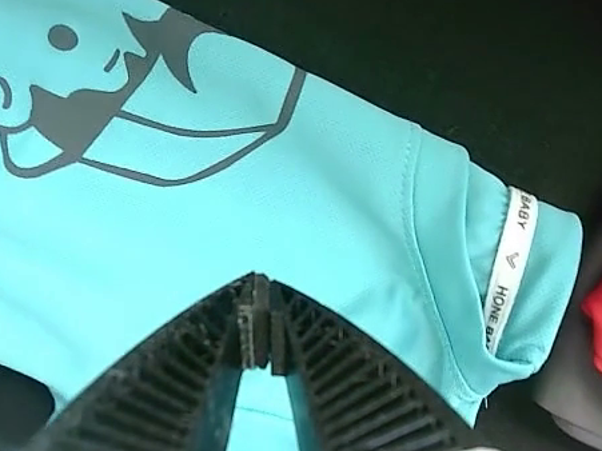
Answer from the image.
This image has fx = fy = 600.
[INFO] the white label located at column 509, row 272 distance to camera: 8.8 inches
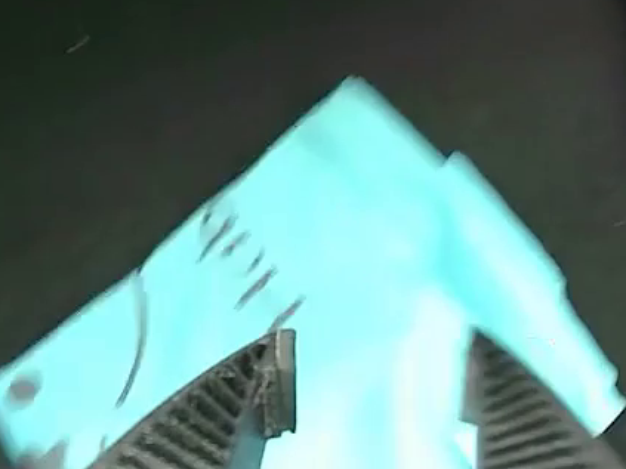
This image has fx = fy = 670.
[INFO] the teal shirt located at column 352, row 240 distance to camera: 8.9 inches
